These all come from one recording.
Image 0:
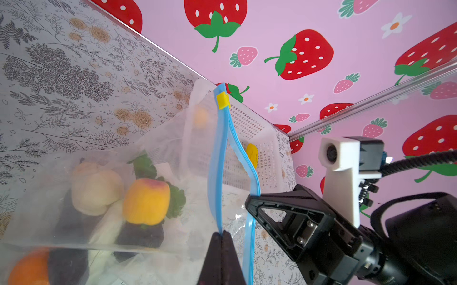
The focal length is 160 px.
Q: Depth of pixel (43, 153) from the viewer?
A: 11 in
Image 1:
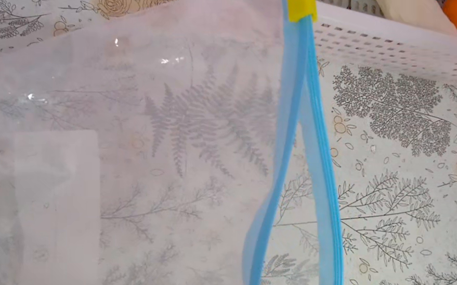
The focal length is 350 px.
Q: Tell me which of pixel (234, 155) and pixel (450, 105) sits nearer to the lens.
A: Pixel (234, 155)
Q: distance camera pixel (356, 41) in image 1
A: 11 in
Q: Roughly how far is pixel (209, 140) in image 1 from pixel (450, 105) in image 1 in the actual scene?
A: 10 in
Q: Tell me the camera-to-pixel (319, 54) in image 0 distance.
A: 21 in
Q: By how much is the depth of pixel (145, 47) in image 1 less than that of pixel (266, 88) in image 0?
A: 14 in
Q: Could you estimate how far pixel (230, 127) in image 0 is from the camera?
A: 6 in
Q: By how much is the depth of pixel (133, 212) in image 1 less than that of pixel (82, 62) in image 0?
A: 3 in
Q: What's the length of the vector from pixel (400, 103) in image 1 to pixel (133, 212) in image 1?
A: 11 in
